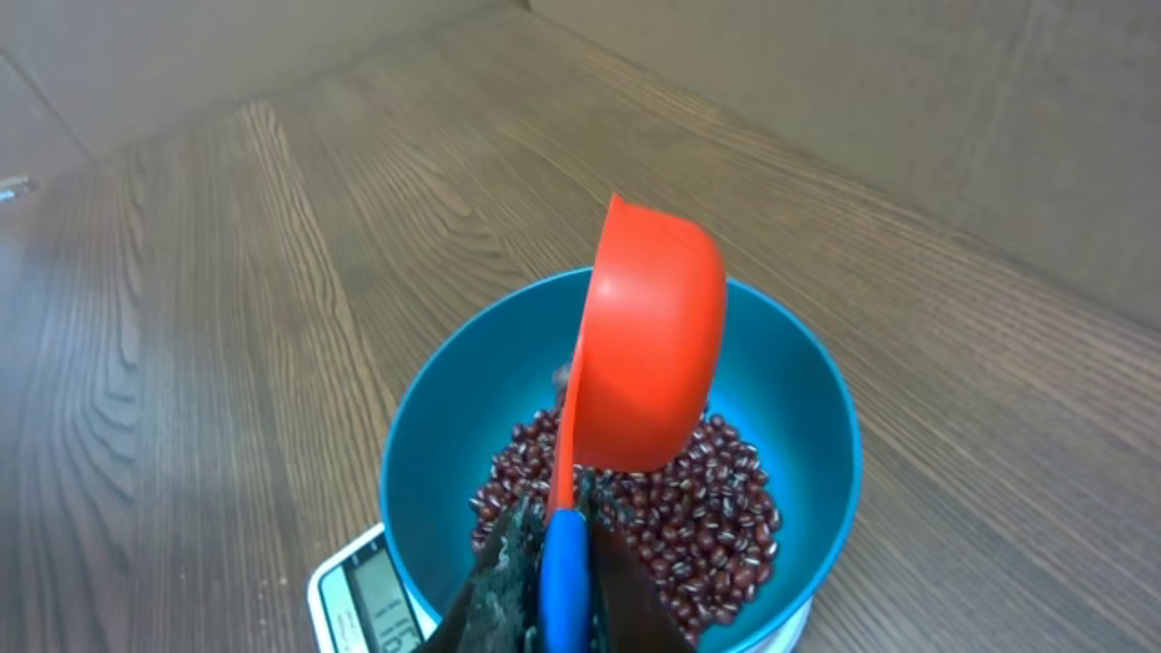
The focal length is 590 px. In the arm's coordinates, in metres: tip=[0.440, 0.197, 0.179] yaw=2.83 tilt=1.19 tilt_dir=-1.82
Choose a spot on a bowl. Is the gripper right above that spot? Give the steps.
Bowl: at (481, 387)
Spot straight below the gripper: below the picture
Error right in the picture ≈ -0.063 m
Error up in the picture ≈ 0.125 m
Picture right, in the arm's axes = (cos(yaw), sin(yaw)) = (cos(2.83), sin(2.83)) = (-0.952, 0.307)
Picture up, in the arm's axes = (-sin(yaw), cos(yaw)) = (-0.307, -0.952)
Move = error right · picture right + error up · picture up = -0.063 · (-0.952, 0.307) + 0.125 · (-0.307, -0.952) = (0.022, -0.138) m
Goal = tip + move = (0.440, 0.197) + (0.022, -0.138) = (0.462, 0.059) m
Length of the move = √(0.022² + (-0.138)²) = 0.140 m
Lined up (within 0.02 m)? 0.140 ≥ 0.02, so no
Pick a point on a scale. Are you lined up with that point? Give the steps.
Scale: at (369, 617)
Spot straight below the gripper: below the picture
Error right in the picture ≈ -0.122 m
Error up in the picture ≈ 0.045 m
Picture right, in the arm's axes = (cos(yaw), sin(yaw)) = (cos(2.83), sin(2.83)) = (-0.952, 0.307)
Picture up, in the arm's axes = (-sin(yaw), cos(yaw)) = (-0.307, -0.952)
Move = error right · picture right + error up · picture up = -0.122 · (-0.952, 0.307) + 0.045 · (-0.307, -0.952) = (0.102, -0.080) m
Goal = tip + move = (0.440, 0.197) + (0.102, -0.080) = (0.542, 0.117) m
Length of the move = √(0.102² + (-0.080)²) = 0.130 m
Lined up (within 0.02 m)? 0.130 ≥ 0.02, so no
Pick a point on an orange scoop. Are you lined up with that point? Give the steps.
Orange scoop: at (655, 302)
Spot straight below the gripper: below the picture
Error right in the picture ≈ 0.017 m
Error up in the picture ≈ 0.042 m
Picture right, in the arm's axes = (cos(yaw), sin(yaw)) = (cos(2.83), sin(2.83)) = (-0.952, 0.307)
Picture up, in the arm's axes = (-sin(yaw), cos(yaw)) = (-0.307, -0.952)
Move = error right · picture right + error up · picture up = 0.017 · (-0.952, 0.307) + 0.042 · (-0.307, -0.952) = (-0.029, -0.035) m
Goal = tip + move = (0.440, 0.197) + (-0.029, -0.035) = (0.411, 0.162) m
Length of the move = √((-0.029)² + (-0.035)²) = 0.045 m
Lined up (within 0.02 m)? 0.045 ≥ 0.02, so no
